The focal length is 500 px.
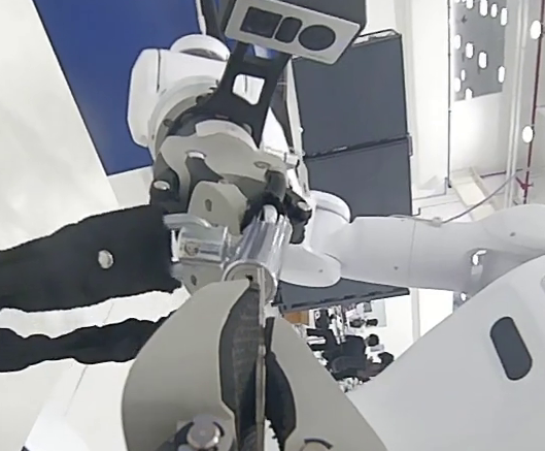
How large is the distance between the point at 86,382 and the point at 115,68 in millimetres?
1090

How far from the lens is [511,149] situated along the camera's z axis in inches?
261.68

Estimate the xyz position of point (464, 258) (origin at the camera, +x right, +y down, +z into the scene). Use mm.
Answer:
(218, 37, 565)

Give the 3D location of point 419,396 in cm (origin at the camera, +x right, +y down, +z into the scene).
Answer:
(13.6, 15.5, 43.3)

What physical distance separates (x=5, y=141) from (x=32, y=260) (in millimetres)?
284

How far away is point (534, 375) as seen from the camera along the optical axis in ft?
1.16

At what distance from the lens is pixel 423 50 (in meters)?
6.28

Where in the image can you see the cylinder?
(252, 251)

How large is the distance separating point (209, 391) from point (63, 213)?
1.679ft

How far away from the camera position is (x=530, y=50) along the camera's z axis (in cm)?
635.4

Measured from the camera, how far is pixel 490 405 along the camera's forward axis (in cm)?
36.7

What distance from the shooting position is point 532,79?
6.45 metres

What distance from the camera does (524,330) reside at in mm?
386

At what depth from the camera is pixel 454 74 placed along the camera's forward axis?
645.6 cm

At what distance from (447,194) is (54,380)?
6601 millimetres

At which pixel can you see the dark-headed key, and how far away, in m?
(263, 393), 0.109 m
